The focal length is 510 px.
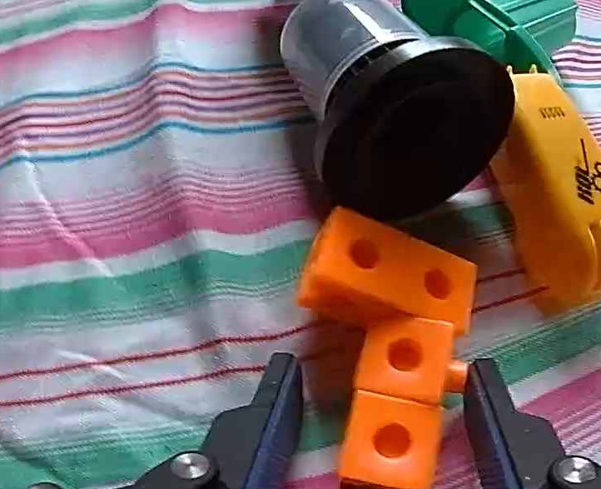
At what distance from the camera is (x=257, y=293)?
0.443 feet

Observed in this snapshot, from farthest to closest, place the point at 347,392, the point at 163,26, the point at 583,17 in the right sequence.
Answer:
the point at 583,17 > the point at 163,26 > the point at 347,392

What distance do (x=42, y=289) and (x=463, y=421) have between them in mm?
119

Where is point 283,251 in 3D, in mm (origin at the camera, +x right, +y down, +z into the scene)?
(-5, 2, 143)

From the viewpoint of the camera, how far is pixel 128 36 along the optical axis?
7.34 inches

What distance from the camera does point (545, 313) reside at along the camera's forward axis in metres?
0.134

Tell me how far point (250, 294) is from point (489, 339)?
66mm

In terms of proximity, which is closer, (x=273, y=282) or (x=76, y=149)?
(x=273, y=282)

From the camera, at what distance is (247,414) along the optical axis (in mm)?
96

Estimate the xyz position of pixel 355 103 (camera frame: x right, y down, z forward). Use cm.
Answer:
(1.2, -3.2, 11.5)

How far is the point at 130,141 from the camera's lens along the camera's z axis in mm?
159

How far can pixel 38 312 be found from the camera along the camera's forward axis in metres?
0.129

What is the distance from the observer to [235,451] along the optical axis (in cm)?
8.4

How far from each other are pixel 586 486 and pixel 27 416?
12.7cm

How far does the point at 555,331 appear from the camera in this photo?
0.429ft

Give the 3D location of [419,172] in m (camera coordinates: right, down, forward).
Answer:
(0.033, -0.020, 0.137)

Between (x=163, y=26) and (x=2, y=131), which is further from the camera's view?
(x=163, y=26)

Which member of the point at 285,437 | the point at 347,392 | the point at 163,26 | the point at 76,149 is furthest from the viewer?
the point at 163,26

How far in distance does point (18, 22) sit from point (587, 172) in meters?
0.235

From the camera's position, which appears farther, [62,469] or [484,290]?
[484,290]

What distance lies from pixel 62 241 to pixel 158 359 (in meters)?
0.048

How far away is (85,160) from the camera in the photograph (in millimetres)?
156

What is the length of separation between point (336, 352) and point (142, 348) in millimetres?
50
